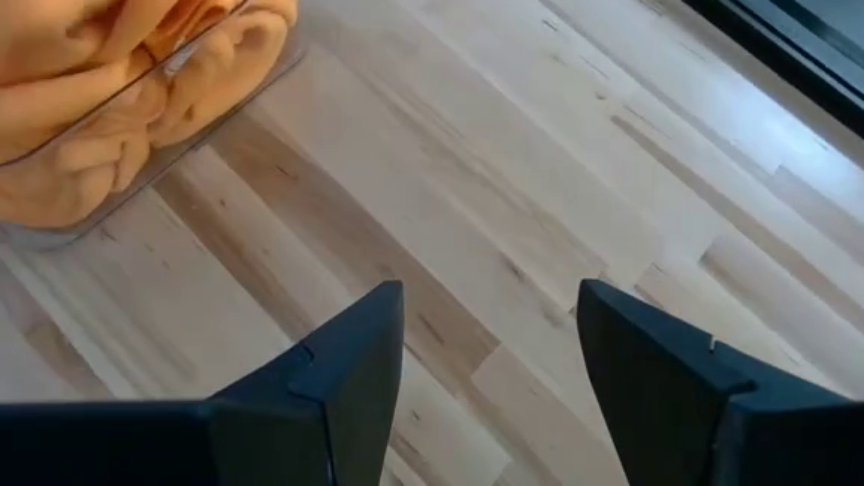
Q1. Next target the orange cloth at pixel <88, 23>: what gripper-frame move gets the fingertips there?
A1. Left: 0.182 m; up: 0.062 m; forward: 0.148 m

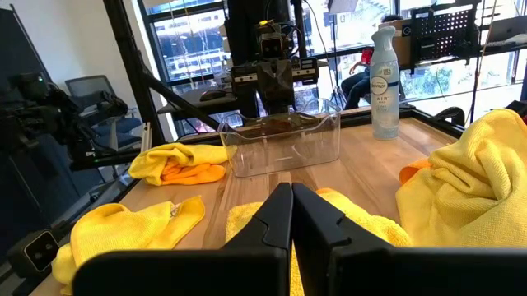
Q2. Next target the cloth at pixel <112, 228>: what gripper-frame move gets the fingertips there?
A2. Left: 0.233 m; down: 0.183 m; forward: 0.217 m

